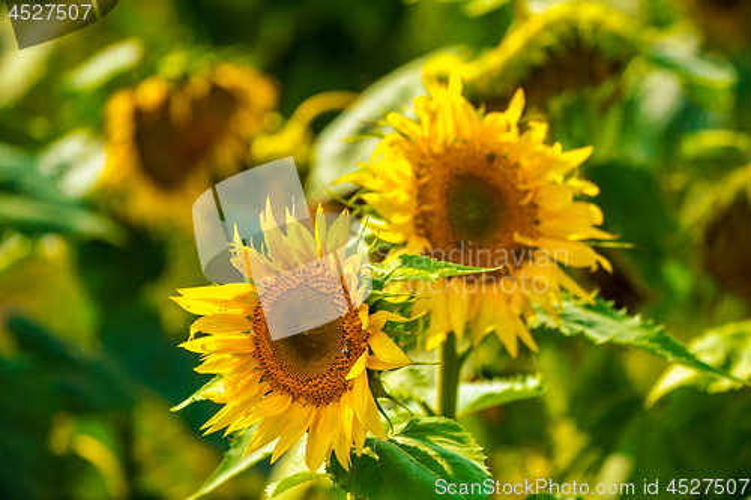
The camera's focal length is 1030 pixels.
the green sunflower leaf at pixel 622,332 vs the sunflower center disc at pixel 314,346 farther: The green sunflower leaf
range to the blooming sunflower head at pixel 484,209: 0.917 metres
the green stem at pixel 448,377 camera depth: 0.892 metres
